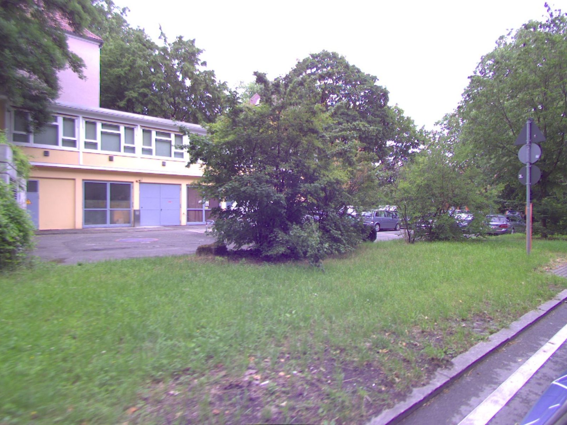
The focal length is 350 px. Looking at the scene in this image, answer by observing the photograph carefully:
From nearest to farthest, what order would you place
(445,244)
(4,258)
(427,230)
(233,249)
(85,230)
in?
1. (4,258)
2. (233,249)
3. (445,244)
4. (427,230)
5. (85,230)

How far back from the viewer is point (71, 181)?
75.1 ft

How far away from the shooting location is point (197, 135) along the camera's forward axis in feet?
30.0

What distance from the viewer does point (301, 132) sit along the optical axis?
376 inches

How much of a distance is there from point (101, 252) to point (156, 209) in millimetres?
14654

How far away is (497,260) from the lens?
29.7ft

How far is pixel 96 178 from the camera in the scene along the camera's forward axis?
936 inches

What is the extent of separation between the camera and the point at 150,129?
25.7 metres

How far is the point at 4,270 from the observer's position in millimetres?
7816

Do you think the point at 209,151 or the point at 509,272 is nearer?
the point at 509,272

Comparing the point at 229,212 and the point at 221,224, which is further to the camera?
the point at 229,212

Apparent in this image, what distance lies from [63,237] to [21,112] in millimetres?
7239

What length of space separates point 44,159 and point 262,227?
61.0 feet

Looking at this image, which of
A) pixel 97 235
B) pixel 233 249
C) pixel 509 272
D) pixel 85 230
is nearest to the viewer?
pixel 509 272

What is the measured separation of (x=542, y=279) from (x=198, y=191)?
29.3 feet

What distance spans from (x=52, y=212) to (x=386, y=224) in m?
22.6

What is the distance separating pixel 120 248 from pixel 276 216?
7.35 meters

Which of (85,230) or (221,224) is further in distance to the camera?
(85,230)

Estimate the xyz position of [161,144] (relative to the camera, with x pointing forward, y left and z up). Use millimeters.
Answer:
(26646, 9256, 4995)

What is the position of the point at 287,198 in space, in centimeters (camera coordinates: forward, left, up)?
(1032, -12, 40)

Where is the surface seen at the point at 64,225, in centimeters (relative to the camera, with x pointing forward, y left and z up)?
(2272, 1418, -81)

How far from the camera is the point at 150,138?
85.2 ft

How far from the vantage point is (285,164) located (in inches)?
365
